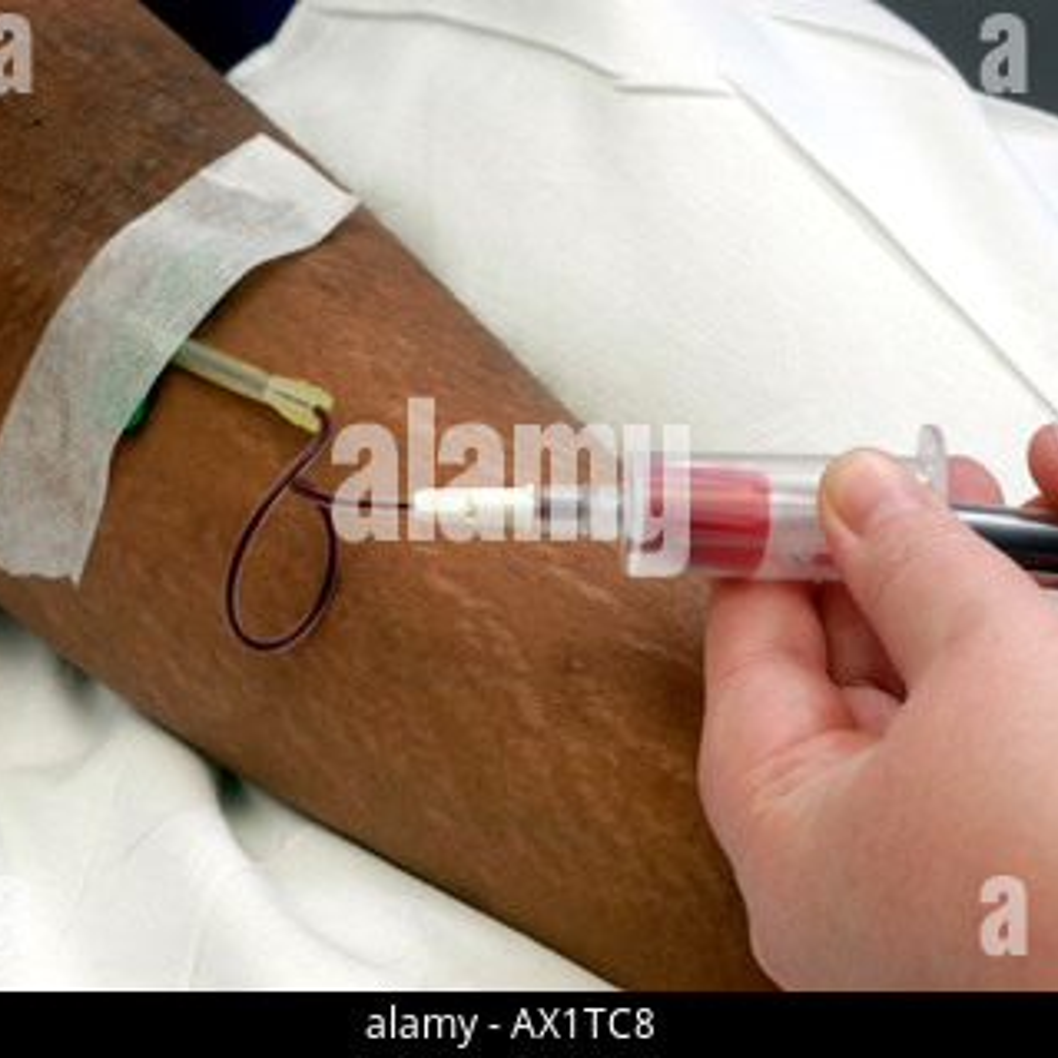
- object width the syringe barrel seen at (737,512) (cm): 2.3
- real length of the syringe barrel seen at (737,512) (cm): 6.0
- lens-to-thin plastic tubing seen at (330,542) distance (cm): 42.1
- depth of the syringe barrel seen at (737,512) (cm): 37.9
- depth of the syringe seen at (757,515) (cm): 38.0
